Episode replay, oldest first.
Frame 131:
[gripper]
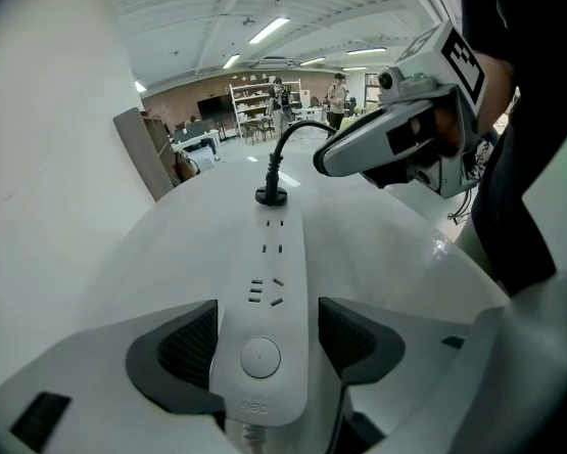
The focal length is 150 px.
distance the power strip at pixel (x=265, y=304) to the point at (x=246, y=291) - 0.015 m.
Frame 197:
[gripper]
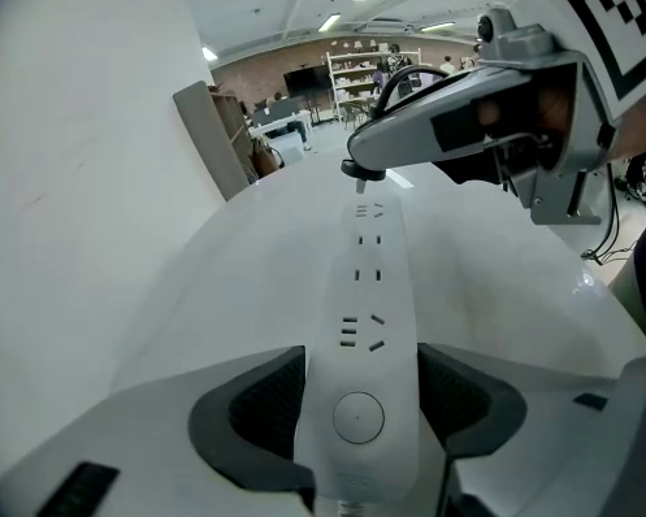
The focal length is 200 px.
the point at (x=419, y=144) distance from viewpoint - 0.078 m.
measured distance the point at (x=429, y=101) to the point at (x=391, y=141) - 0.027 m.
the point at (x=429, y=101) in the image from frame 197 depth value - 0.063 m.
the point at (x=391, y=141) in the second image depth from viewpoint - 0.086 m.
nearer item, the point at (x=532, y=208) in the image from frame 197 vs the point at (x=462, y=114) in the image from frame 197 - The point at (x=462, y=114) in the image from frame 197.
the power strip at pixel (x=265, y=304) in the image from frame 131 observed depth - 0.090 m.
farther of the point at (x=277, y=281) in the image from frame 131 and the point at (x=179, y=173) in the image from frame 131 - The point at (x=179, y=173) in the image from frame 131.
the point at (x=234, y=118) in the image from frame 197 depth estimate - 0.934 m.
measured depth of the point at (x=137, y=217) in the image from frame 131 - 0.471 m.
